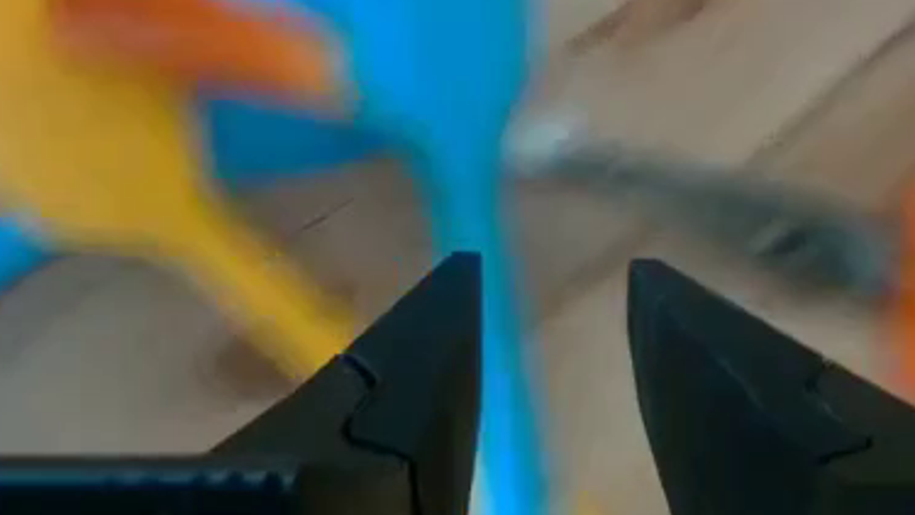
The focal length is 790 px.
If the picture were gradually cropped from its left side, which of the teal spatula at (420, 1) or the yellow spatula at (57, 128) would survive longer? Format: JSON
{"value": "the teal spatula"}
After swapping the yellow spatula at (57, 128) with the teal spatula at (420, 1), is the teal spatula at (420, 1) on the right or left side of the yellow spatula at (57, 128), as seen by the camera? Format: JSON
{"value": "left"}
